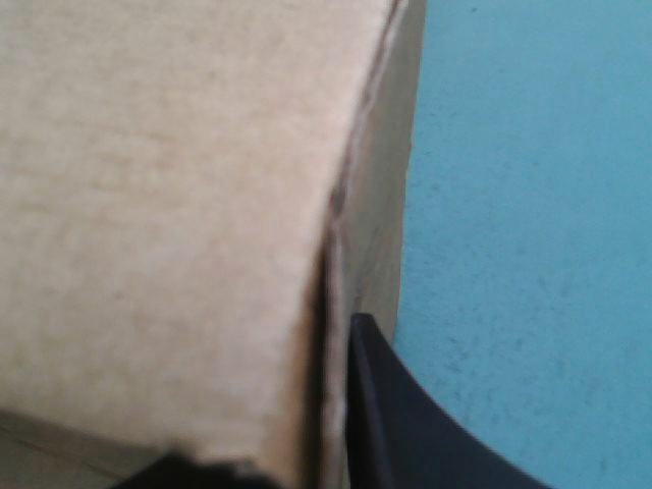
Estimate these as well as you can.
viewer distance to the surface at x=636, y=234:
9 inches
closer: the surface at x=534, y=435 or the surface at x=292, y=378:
the surface at x=292, y=378
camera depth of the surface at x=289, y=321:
3 inches
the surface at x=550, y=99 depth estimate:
11 inches
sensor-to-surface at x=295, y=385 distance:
3 inches
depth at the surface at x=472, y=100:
11 inches
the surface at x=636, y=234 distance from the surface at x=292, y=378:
9 inches
